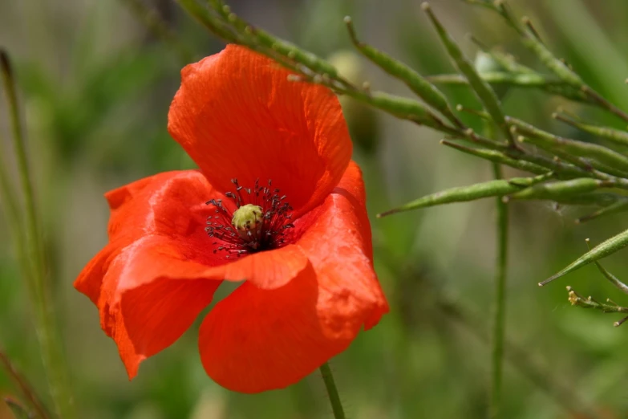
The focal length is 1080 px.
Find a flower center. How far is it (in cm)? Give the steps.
Position in the image: (250, 220)
Edges: (208, 234), (290, 206)
Size in pixels = √((290 - 208)² + (234 - 206)²) = 87 px
Actual size ≈ 2.1 cm
Depth = focal length · actual size / size in pixels = 1080 · 2.1 / 87 = 26.1 cm
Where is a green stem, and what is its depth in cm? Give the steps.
Position in the image: (499, 292)
Edges: (492, 124), (496, 417)
Size in pixels = √((496 - 492)² + (417 - 124)²) = 293 px
Actual size ≈ 6.3 cm
Depth = focal length · actual size / size in pixels = 1080 · 6.3 / 293 = 23.2 cm
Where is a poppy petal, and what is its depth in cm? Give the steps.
Position in the image: (166, 264)
Edges: (99, 309), (294, 245)
Size in pixels = √((294 - 99)² + (309 - 245)²) = 205 px
Actual size ≈ 4.2 cm
Depth = focal length · actual size / size in pixels = 1080 · 4.2 / 205 = 22.1 cm
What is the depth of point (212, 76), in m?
0.23
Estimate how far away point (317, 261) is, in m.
0.20
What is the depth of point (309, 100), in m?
0.22
